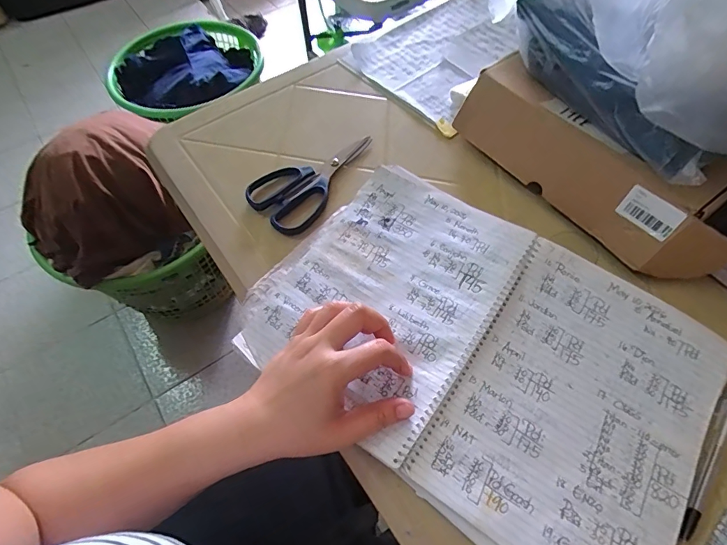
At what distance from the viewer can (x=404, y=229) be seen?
430 millimetres

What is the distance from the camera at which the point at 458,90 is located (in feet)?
1.75

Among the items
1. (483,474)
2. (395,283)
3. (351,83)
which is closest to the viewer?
(483,474)

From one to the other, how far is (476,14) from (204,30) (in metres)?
0.95

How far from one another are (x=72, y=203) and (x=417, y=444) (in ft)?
2.37

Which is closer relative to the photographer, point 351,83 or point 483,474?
point 483,474

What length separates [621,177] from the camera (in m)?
0.40

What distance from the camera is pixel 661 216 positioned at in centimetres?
38.3

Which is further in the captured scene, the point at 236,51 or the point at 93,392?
the point at 236,51

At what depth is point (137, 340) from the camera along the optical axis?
3.676ft

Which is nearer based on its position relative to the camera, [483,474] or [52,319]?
[483,474]

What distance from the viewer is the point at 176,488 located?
0.32 metres

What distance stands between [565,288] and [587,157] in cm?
13.6

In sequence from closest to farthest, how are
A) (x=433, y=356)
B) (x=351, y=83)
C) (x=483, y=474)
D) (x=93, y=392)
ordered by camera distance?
(x=483, y=474)
(x=433, y=356)
(x=351, y=83)
(x=93, y=392)

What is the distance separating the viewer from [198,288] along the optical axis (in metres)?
1.00

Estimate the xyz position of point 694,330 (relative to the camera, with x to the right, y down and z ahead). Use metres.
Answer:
(0.285, 0.050, 0.363)

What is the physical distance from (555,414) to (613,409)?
0.05m

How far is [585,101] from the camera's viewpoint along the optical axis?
408 mm

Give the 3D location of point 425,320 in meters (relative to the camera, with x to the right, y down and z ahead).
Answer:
(0.056, 0.043, 0.380)

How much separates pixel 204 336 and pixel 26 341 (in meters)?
0.45

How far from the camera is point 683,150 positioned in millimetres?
354

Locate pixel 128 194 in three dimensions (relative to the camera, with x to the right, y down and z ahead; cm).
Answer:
(-43.1, -14.2, 77.1)

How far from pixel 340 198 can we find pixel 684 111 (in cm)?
31.2
